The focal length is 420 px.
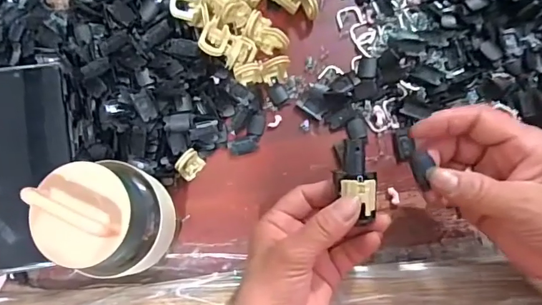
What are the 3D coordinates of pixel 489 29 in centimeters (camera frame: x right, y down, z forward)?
(15.6, -8.9, 34.3)

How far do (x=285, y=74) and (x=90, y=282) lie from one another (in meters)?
0.228

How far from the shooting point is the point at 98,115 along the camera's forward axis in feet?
1.037

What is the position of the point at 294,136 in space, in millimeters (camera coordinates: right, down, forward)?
(17, -12, 348)

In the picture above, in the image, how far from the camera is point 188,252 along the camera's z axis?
0.327m

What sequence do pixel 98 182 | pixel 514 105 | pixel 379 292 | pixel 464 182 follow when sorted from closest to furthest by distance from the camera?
1. pixel 98 182
2. pixel 464 182
3. pixel 379 292
4. pixel 514 105

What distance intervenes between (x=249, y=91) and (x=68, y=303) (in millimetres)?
220

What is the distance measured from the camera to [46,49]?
0.334 m

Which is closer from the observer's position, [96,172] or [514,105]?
[96,172]

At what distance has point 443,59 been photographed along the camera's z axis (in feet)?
1.146

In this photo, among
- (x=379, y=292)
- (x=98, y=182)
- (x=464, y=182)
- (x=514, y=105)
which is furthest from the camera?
(x=514, y=105)

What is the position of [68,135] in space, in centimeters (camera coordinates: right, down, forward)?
(-16.5, -1.4, 32.4)

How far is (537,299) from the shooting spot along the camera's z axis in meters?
0.306

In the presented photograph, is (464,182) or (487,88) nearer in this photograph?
(464,182)

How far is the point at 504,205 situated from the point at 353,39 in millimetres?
177

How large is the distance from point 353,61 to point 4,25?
11.84 inches

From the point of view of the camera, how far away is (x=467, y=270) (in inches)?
12.36

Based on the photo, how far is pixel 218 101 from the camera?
1.141ft

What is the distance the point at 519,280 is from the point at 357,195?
13.9 centimetres

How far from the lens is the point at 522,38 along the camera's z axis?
35.0cm

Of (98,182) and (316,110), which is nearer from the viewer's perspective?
(98,182)

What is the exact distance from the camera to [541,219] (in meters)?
0.247

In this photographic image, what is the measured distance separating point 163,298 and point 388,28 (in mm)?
276
